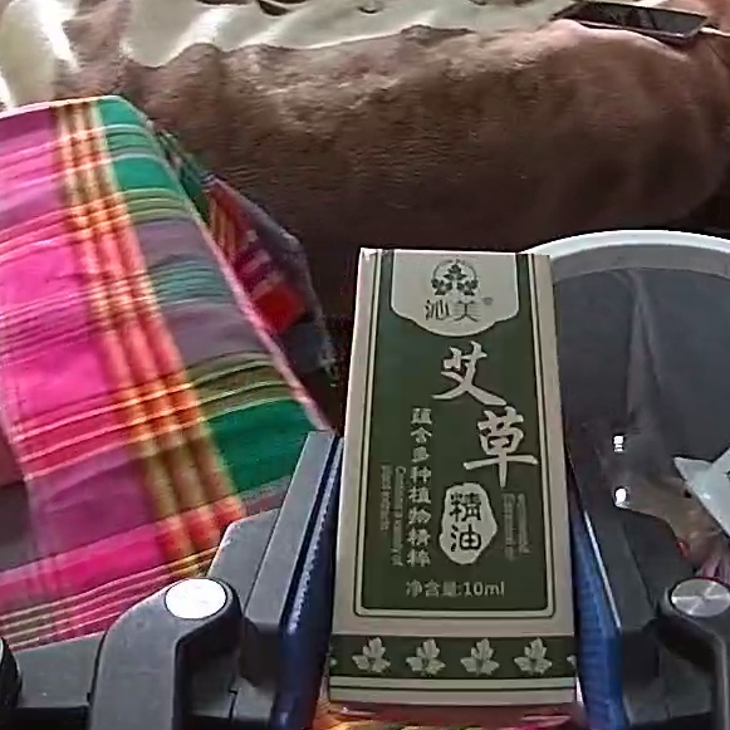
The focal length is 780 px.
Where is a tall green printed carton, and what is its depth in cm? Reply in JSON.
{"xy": [454, 478], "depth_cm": 9.8}
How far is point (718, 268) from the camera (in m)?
0.36
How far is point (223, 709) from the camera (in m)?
0.07
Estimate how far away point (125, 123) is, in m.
0.42
